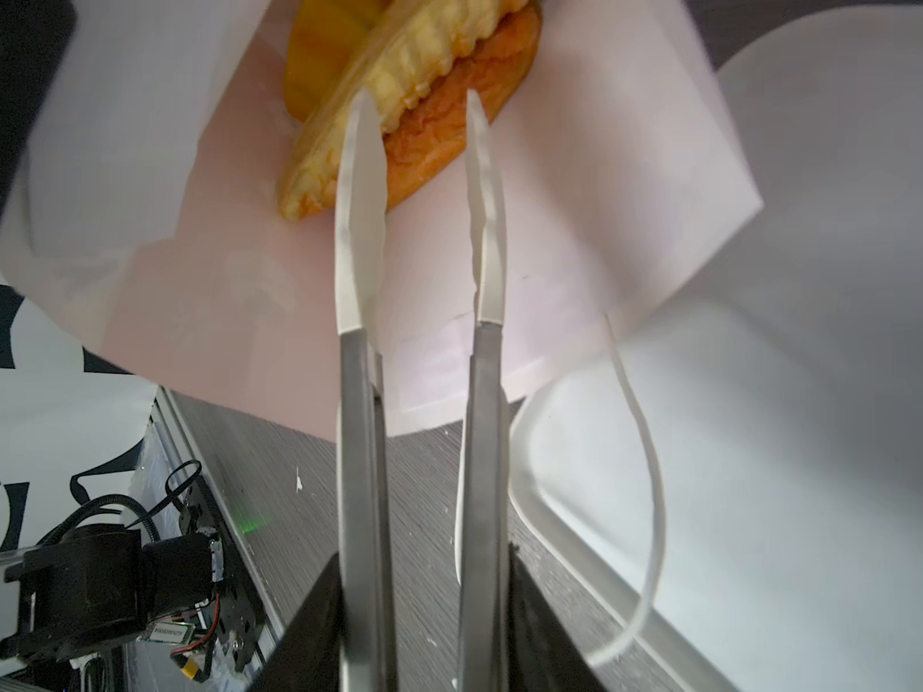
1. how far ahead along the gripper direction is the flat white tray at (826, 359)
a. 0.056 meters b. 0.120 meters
a
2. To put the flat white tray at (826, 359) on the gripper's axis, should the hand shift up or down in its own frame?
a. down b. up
b
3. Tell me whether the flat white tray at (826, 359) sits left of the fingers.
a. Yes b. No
b
